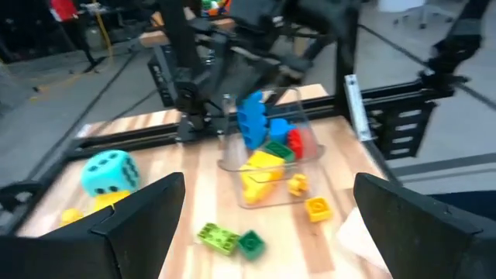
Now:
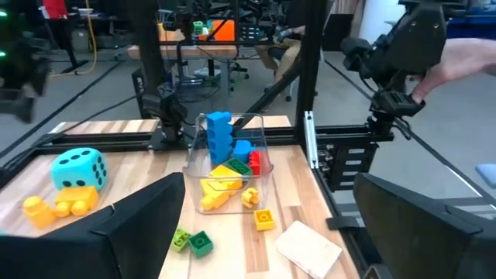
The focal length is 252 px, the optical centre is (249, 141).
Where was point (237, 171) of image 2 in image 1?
[278, 155]
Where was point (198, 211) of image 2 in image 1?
[242, 207]
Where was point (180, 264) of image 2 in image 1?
[232, 269]
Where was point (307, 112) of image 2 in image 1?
[348, 77]
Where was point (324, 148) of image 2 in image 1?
[370, 115]
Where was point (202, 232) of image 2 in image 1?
[251, 232]
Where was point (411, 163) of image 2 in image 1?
[458, 116]
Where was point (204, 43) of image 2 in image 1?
[216, 18]
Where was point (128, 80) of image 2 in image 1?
[145, 70]
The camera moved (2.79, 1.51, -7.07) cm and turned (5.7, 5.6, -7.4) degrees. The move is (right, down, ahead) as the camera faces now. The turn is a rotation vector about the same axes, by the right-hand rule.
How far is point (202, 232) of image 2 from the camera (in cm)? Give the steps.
Match in image 1: (251, 232)
Lens distortion: small
With the camera's turn undone = (251, 232) rotated by (-5.7, -5.6, 7.4) degrees = (212, 260)
Disparity in y = 260 - 232 = 28 px
Pixels from centre = 260 - 141 = 119 px
Depth = (focal length × move down - pixels from centre × move ahead) / disparity = (252 × 1.51 - 119 × (-7.07)) / 28 = (380.52 - (-841.33)) / 28 = 1221.85 / 28 = 43.6 cm
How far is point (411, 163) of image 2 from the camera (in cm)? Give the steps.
Match in image 1: (458, 116)
Lens distortion: small
With the camera's turn undone = (458, 116) rotated by (-5.7, -5.6, 7.4) degrees = (419, 166)
Disparity in x = 419 - 411 = 8 px, too small to triangulate
Depth ≈ 207.7 cm
